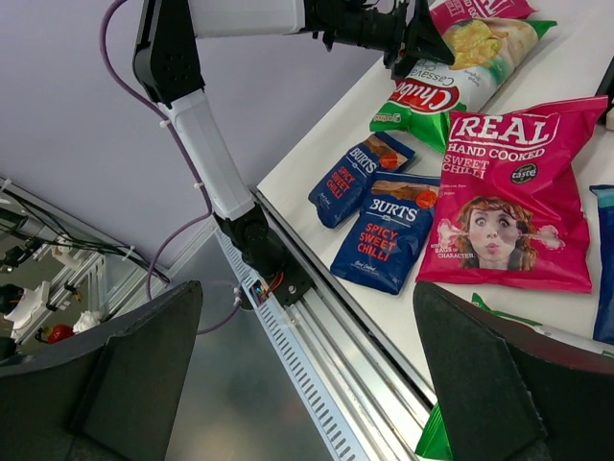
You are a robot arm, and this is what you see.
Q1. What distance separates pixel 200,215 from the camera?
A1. 0.927 m

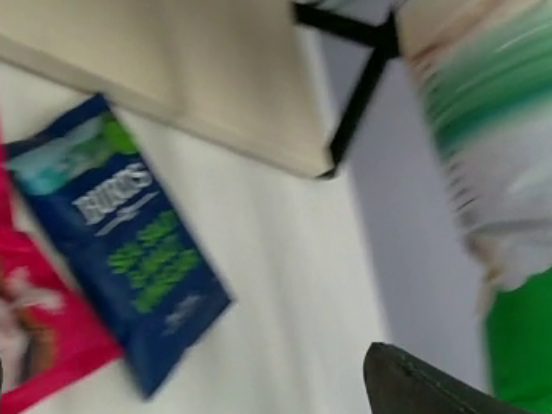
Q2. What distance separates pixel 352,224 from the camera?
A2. 0.783 m

